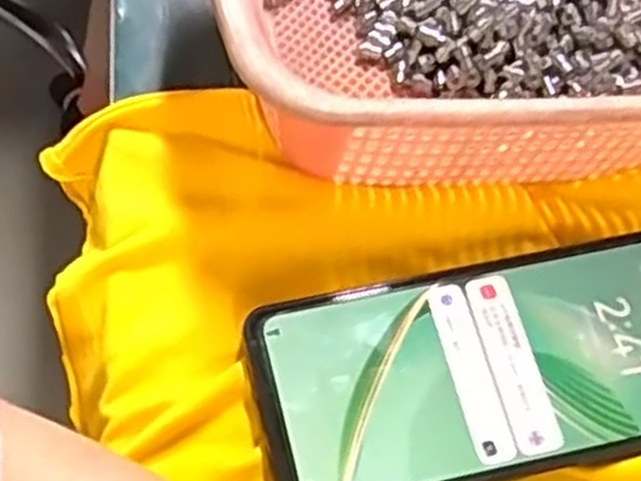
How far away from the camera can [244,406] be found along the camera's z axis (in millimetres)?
297

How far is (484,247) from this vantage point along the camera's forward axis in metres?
0.338

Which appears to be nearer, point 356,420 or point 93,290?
point 356,420

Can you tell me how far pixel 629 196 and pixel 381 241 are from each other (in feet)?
0.332

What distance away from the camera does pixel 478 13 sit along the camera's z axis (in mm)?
379

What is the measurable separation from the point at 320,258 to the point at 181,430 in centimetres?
8.5

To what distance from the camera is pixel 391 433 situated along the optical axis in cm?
28.9

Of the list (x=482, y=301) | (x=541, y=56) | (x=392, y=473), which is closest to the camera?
(x=392, y=473)

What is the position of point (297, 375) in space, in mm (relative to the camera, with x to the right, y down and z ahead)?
(-8, 46, 295)

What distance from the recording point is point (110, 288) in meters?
0.319

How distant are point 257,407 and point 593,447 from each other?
11.4 centimetres

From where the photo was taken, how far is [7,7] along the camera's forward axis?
1.324 m

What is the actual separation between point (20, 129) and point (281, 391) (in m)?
1.109

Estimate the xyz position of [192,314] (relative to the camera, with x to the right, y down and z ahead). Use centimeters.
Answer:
(-4.7, 2.7, 31.2)

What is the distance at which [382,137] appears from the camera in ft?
1.015

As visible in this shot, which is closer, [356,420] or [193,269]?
[356,420]

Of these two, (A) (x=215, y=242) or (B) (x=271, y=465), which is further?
(A) (x=215, y=242)

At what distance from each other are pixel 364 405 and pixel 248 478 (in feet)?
0.151

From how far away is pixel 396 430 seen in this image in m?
0.290

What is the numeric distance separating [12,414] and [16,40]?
1.190 meters

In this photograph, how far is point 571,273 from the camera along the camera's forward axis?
321 mm

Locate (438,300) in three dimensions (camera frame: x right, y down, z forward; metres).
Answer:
(0.042, 0.021, 0.310)

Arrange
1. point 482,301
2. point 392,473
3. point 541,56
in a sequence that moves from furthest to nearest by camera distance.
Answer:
point 541,56 → point 482,301 → point 392,473
